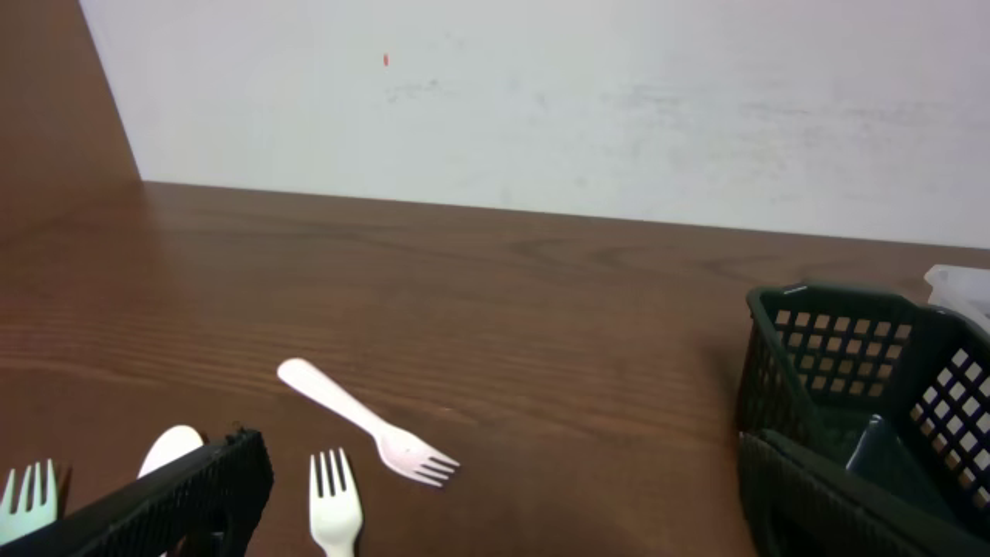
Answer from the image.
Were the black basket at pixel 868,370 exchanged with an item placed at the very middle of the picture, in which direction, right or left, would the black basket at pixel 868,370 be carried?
Left

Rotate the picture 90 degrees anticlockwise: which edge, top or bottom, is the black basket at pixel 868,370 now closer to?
Top

